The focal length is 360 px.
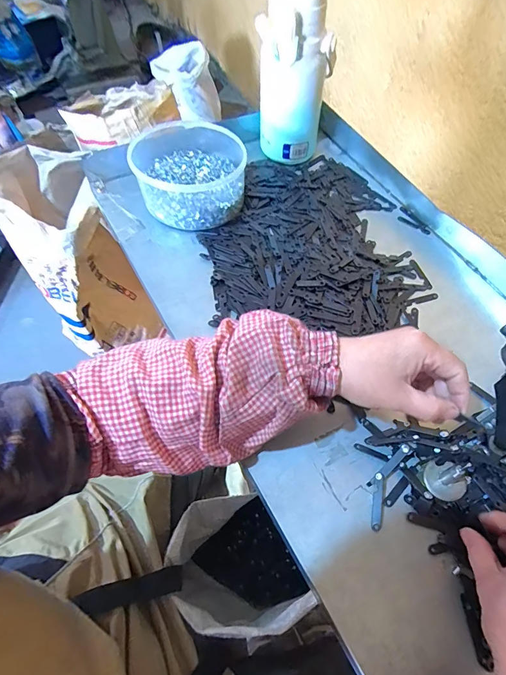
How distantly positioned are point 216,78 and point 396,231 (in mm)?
2476

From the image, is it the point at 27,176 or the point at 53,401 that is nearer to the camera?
the point at 53,401

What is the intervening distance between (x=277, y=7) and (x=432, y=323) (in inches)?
17.28

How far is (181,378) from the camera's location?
30.4 centimetres

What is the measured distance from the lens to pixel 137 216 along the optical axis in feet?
1.805

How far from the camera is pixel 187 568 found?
2.097ft

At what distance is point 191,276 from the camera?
48.7 centimetres

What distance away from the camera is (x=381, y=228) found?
535 mm

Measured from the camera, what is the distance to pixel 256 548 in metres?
0.687

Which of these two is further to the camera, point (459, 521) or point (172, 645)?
point (172, 645)

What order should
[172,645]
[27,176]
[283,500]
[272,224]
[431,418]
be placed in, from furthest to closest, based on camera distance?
[27,176] → [272,224] → [172,645] → [283,500] → [431,418]

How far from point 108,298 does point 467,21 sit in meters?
1.380

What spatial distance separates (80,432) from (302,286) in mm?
285

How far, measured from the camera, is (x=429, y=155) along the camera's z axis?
55.92 inches

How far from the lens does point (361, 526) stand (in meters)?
0.297

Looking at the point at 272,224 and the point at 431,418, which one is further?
the point at 272,224

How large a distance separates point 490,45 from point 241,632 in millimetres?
1525

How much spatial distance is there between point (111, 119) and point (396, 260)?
3.381ft

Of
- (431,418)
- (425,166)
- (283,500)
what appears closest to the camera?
(431,418)

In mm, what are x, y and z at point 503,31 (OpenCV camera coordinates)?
(690, -814, 1047)

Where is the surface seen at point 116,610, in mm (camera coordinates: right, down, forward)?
(-144, 293, 366)

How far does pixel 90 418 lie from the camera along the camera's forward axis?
28.9 centimetres

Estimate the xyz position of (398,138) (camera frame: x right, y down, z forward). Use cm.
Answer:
(59.1, -77.1, 151.3)
